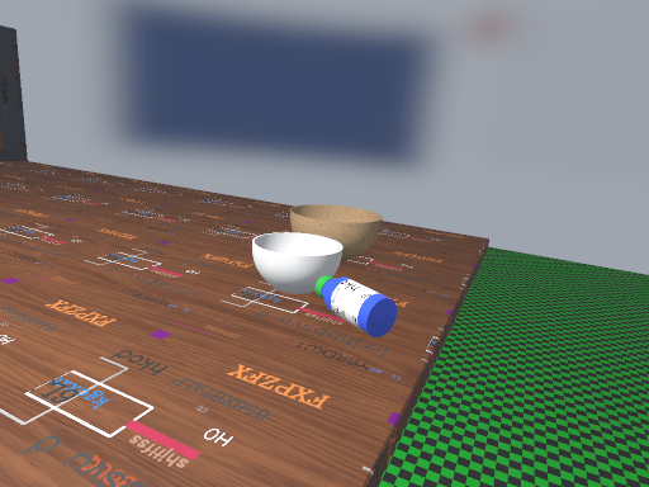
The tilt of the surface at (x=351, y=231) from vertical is 5 deg.
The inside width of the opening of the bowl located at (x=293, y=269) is 5 inches.
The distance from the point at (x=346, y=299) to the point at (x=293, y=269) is 4 inches.
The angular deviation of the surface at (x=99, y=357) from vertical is 90 deg.
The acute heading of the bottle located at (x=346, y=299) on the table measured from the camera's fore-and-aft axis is 38 deg.
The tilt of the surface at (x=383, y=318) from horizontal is 90 deg.
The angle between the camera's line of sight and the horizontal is 14 deg.
